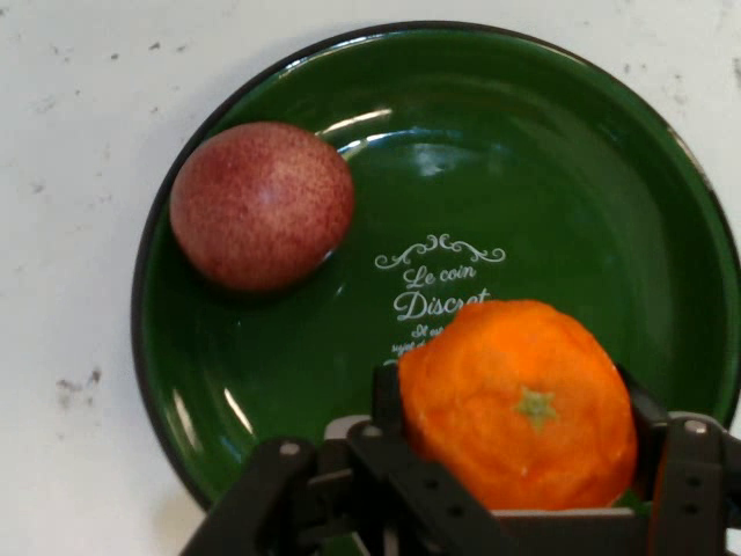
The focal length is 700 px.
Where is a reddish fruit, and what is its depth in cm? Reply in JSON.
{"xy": [263, 205], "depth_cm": 23.5}
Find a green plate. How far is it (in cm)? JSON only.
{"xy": [648, 209], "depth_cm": 29.0}
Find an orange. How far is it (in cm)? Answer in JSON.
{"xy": [518, 405], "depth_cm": 14.7}
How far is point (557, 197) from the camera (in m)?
0.300
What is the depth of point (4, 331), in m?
0.283
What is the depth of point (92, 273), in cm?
28.9
